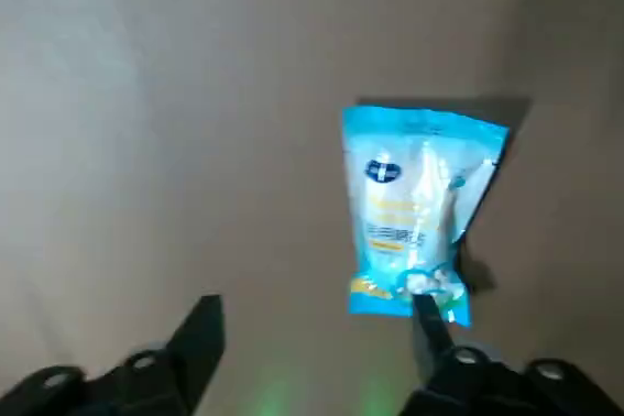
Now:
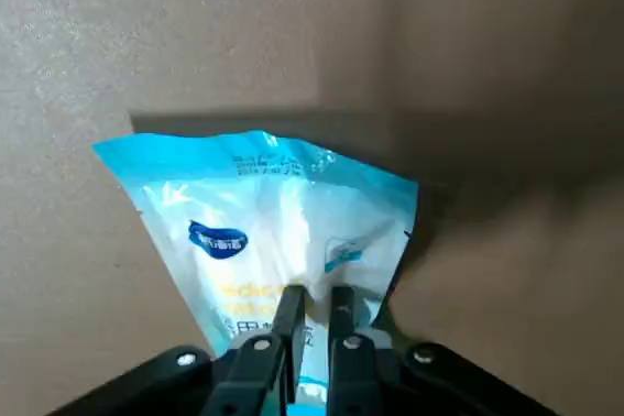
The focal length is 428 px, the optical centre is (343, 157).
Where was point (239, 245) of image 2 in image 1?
[395, 175]
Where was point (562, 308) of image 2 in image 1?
[573, 243]
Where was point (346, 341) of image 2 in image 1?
on the gripper
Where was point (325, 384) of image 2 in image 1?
[425, 274]
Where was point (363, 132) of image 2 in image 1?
[469, 114]
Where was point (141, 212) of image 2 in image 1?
[345, 152]
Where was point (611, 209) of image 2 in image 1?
[600, 170]
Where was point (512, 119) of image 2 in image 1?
[546, 111]
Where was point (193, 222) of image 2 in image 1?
[372, 161]
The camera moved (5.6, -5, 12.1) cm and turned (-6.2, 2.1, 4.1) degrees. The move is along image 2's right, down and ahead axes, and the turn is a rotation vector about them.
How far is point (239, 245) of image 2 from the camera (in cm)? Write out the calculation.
Match in image 1: (395, 175)
Lens distortion: small
Without the rotation = (395, 175) rotated by (6.2, -2.1, -4.1) degrees = (379, 125)
Shift in x = 379 - 239 = 140 px
Pixels from centre = 379 - 343 = 36 px
Depth = (focal length * move right - pixels from centre * move ahead) / shift = (428 * 5.6 - 36 * 12.1) / 140 = (2396.8 - 435.6) / 140 = 1961.2 / 140 = 14.0 cm
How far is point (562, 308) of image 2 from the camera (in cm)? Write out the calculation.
Match in image 1: (573, 243)
Lens distortion: small
Without the rotation = (573, 243) rotated by (6.2, -2.1, -4.1) degrees = (554, 179)
Shift in y = 179 - 308 = -129 px
Pixels from centre = 179 - 157 = 22 px
Depth = (focal length * move down - pixels from centre * move ahead) / shift = (428 * (-5) - 22 * 12.1) / (-129) = (-2140 - 266.2) / (-129) = -2406.2 / (-129) = 18.7 cm
